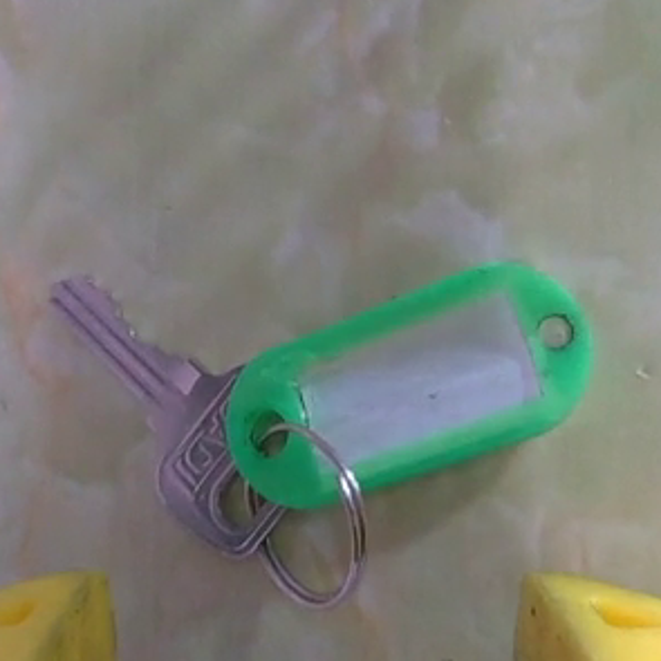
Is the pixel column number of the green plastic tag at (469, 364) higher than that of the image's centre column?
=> yes
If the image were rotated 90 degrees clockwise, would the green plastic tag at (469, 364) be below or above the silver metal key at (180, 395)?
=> below
